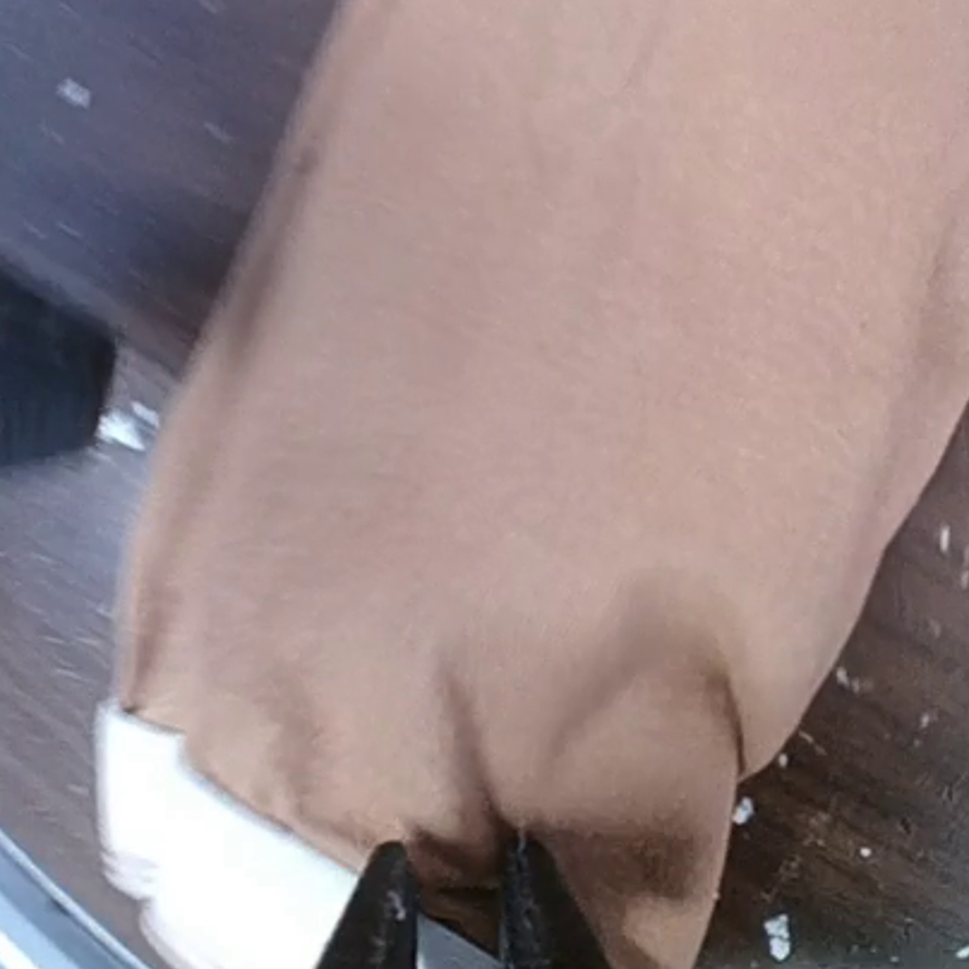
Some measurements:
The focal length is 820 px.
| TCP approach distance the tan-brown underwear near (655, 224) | 1.4 in. |
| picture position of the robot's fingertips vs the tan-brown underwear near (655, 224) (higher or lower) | Lower. |
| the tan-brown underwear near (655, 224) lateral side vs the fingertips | Right. |
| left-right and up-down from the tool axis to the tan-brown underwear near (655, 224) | 1.0 in to the right, 2.9 in up. |
